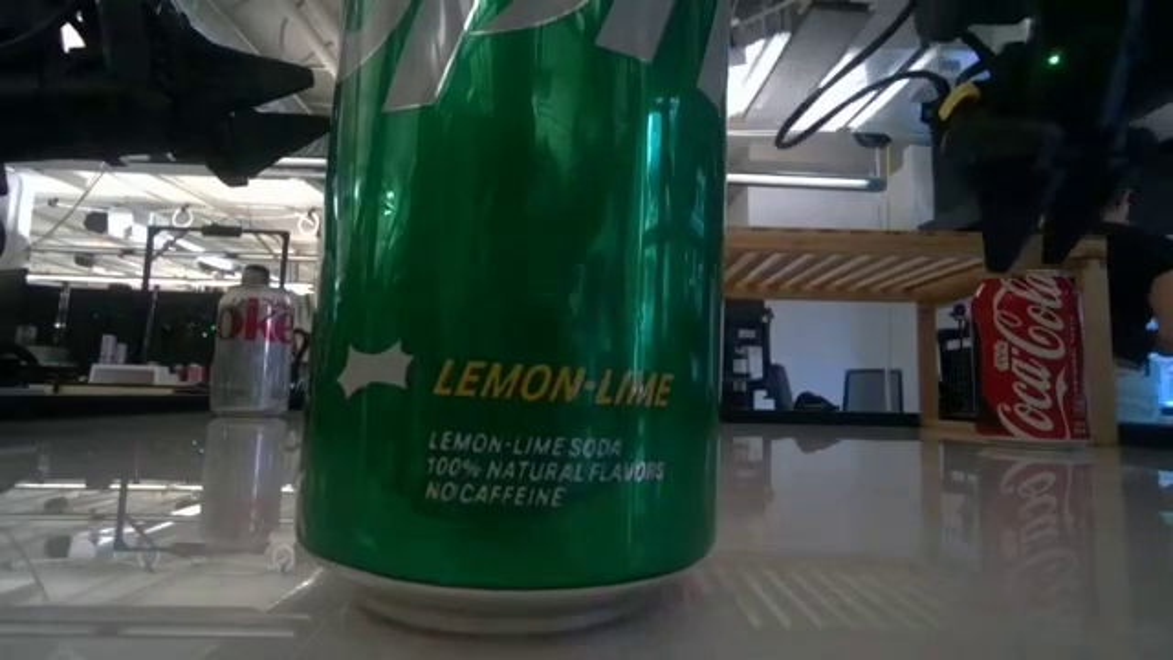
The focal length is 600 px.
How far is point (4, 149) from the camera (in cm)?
37.6
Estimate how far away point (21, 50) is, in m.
0.382
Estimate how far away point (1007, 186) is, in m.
0.388
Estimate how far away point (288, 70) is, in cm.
39.1
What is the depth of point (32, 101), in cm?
36.7
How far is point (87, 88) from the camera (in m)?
0.374
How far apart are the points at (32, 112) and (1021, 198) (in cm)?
61.8
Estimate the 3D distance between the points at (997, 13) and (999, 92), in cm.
5.8
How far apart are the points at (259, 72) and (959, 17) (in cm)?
44.0
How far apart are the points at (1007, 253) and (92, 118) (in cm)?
59.8
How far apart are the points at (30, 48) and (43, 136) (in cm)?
6.4
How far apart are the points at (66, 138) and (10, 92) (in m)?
0.035
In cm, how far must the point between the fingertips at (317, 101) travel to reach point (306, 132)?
3.9
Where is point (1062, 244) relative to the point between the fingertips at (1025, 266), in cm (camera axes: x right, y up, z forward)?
3.5, 1.7, 1.1
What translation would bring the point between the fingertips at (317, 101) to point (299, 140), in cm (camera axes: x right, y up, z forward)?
-2.7, -1.9, 2.9
